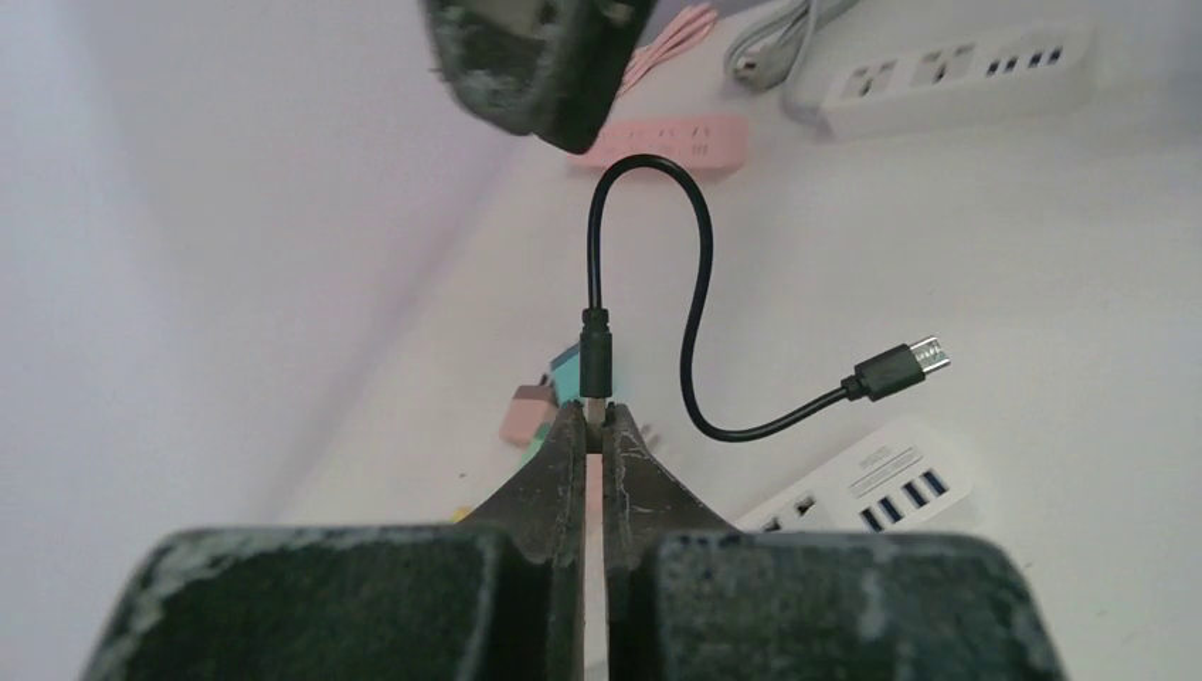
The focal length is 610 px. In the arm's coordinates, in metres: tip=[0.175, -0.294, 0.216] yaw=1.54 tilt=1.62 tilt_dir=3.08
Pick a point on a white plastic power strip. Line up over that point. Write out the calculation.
White plastic power strip: pixel (1012, 71)
Spot straight below the gripper: (861, 637)
Offset right in the picture ~ 0.183 m
Offset up in the picture ~ 0.274 m
Picture right, in the arm's axes = (cos(yaw), sin(yaw)) = (cos(1.54), sin(1.54)) = (0.031, 1.000)
Picture up, in the arm's axes = (-sin(yaw), cos(yaw)) = (-1.000, 0.031)
Move = offset right * picture right + offset up * picture up = 0.183 * (0.031, 1.000) + 0.274 * (-1.000, 0.031) = (-0.268, 0.191) m
New position = tip + move = (0.175, -0.294) + (-0.268, 0.191) = (-0.093, -0.103) m
Distance to move = sqrt((-0.268)**2 + 0.191**2) = 0.329 m
Lined up to begin with (within 0.02 m)? 0.329 >= 0.02, so no
